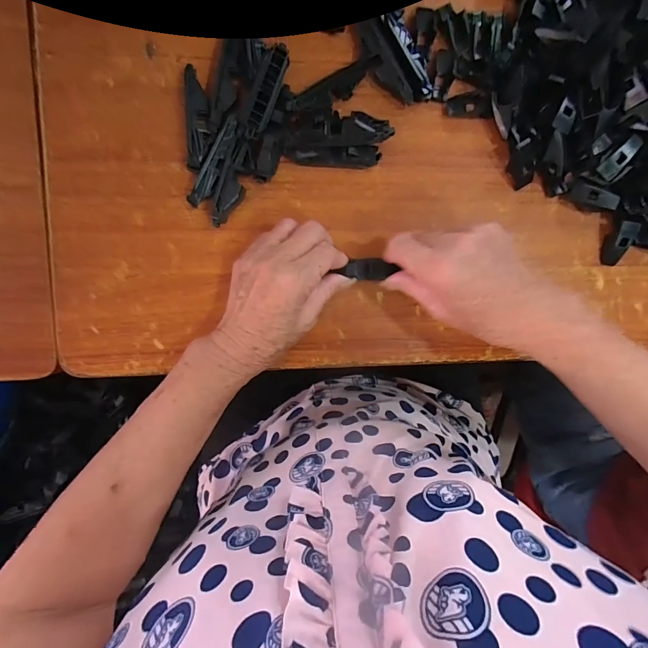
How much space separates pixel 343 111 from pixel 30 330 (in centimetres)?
32.2

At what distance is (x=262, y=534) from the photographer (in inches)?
9.27

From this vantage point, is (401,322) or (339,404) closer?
(401,322)

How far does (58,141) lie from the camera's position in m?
0.31

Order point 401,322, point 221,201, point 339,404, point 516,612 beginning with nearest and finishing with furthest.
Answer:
point 516,612
point 221,201
point 401,322
point 339,404

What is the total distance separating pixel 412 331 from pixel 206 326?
0.605 ft

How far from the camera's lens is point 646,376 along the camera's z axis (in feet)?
0.81

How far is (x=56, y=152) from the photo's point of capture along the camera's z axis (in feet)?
1.01

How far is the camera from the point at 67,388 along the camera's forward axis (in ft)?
2.16

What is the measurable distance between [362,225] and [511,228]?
140 millimetres

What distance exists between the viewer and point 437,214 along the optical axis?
1.123 feet

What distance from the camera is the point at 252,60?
0.30 m

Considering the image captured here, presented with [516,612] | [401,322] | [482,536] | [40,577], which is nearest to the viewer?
[516,612]

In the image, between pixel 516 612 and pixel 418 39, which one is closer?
pixel 516 612

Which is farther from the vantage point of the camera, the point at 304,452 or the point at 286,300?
the point at 304,452

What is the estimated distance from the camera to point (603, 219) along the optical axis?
360 millimetres

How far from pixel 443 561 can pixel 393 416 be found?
0.624 feet

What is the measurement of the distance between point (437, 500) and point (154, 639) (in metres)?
0.17

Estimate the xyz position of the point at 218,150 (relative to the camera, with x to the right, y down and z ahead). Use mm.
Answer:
(-85, -140, 308)

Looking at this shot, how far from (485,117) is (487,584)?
1.150 ft

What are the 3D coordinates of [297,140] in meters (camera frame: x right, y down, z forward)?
(-0.022, -0.150, 0.313)

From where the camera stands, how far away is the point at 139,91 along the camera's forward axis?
31.3cm

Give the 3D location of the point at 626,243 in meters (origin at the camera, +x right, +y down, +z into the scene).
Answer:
(0.278, -0.074, 0.351)
